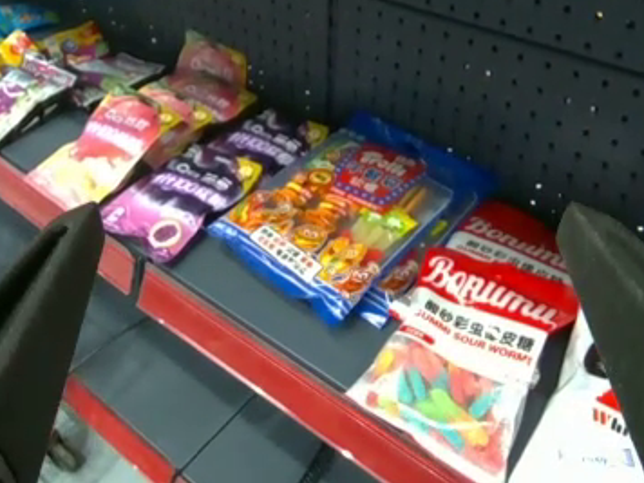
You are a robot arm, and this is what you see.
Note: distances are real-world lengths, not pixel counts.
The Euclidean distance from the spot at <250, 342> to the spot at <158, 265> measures 13 centimeters.
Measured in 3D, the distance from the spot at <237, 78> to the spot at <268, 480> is 55 centimeters.
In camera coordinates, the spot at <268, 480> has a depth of 83 centimeters.
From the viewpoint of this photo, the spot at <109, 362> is 95 centimeters away.
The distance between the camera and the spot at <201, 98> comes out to 74 centimeters.
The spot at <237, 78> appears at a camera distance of 77 centimeters.
